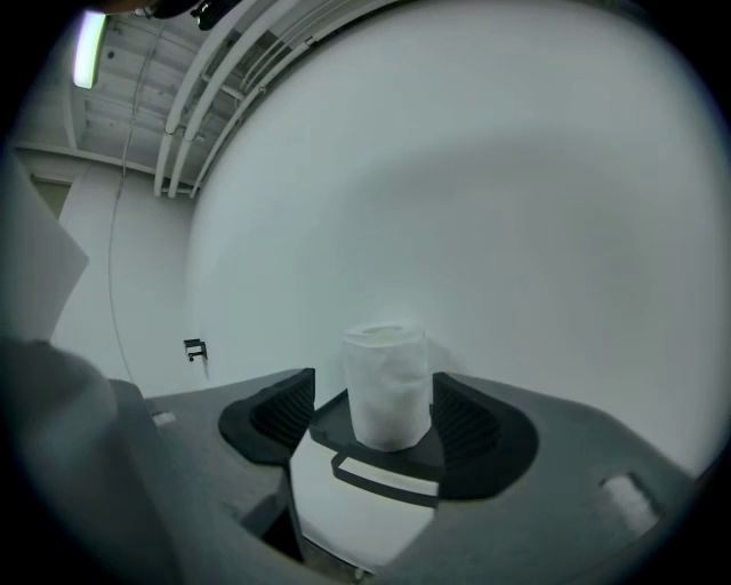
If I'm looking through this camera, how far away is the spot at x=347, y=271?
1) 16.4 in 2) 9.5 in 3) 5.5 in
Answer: 2
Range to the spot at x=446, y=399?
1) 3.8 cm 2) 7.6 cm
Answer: 2
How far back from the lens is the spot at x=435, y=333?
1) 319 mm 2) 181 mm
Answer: 2
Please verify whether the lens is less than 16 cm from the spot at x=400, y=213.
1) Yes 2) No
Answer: 2
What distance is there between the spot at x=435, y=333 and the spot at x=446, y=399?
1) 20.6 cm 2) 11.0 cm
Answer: 2
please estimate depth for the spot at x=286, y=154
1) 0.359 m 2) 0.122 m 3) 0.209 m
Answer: 1
